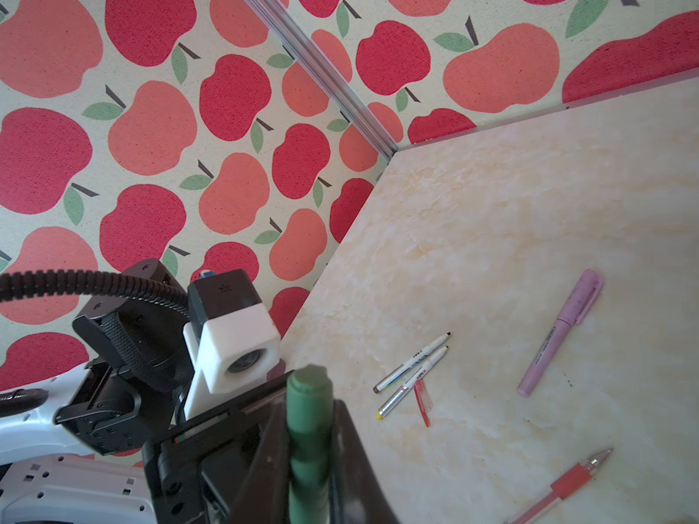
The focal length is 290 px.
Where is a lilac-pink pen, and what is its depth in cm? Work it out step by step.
Position in the image: (590, 282)
Endpoints: (521, 394), (597, 273)
Size in the image = sqrt((597 - 521)^2 + (394 - 273)^2) = 143 px
Physical size: about 13.7 cm
Distance from the camera = focal length * physical size / size in the image = 290 * 13.7 / 143 = 27.8 cm
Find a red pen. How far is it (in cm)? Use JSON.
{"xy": [576, 477], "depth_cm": 23.3}
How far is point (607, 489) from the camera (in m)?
0.223
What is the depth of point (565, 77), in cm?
44.5
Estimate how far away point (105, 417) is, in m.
0.229
